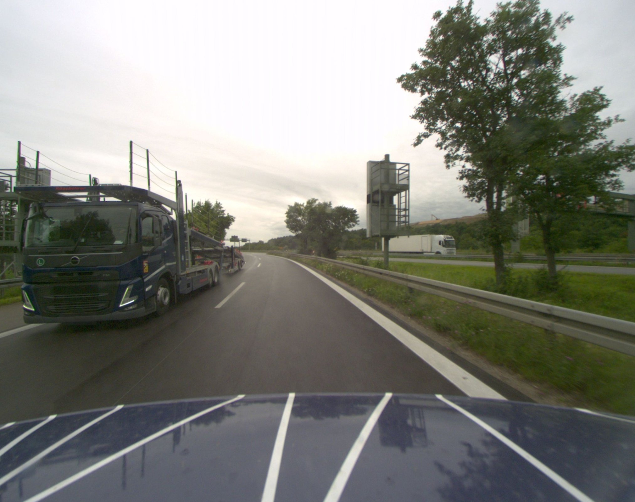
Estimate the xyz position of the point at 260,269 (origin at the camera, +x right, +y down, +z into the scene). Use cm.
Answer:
(-479, 147, 2277)

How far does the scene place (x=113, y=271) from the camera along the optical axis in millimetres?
5399

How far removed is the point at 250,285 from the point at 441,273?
14619mm

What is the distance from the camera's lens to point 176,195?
26.0 ft

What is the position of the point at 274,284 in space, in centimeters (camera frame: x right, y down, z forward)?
(-206, 152, 1294)

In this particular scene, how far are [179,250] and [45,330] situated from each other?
3439mm

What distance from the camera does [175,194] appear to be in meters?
7.92

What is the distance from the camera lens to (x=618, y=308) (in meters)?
12.7

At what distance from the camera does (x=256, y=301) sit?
895 cm

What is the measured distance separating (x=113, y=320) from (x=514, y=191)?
15.5 m

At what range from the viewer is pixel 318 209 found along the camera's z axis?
123 feet

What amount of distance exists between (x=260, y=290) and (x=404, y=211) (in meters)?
7.23

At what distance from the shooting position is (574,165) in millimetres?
12760

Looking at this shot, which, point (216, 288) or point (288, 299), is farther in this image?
point (216, 288)

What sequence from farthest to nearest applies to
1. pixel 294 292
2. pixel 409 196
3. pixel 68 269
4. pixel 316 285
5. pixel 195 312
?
pixel 409 196, pixel 316 285, pixel 294 292, pixel 195 312, pixel 68 269

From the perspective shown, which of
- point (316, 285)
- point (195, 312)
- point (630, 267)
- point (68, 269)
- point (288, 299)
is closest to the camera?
point (68, 269)

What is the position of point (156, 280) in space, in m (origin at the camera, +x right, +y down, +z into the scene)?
(-3.72, 0.67, 6.21)

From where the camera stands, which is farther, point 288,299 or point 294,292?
point 294,292

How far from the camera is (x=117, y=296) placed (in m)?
5.39

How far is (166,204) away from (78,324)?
127 inches

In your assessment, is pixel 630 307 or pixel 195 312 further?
pixel 630 307

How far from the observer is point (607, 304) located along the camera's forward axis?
13.3 meters

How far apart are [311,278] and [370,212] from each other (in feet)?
14.4
